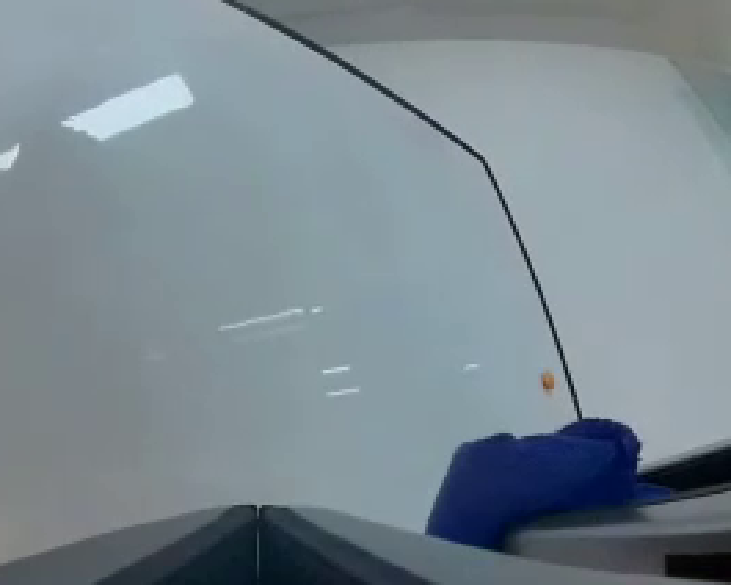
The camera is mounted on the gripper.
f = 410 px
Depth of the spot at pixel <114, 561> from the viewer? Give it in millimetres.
~61 mm
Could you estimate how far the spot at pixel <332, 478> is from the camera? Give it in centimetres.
~26.2 cm
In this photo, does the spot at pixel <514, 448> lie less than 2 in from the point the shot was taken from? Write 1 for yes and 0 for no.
0
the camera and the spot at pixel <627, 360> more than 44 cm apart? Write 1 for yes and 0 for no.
1
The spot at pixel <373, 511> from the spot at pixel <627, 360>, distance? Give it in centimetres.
~97.1 cm
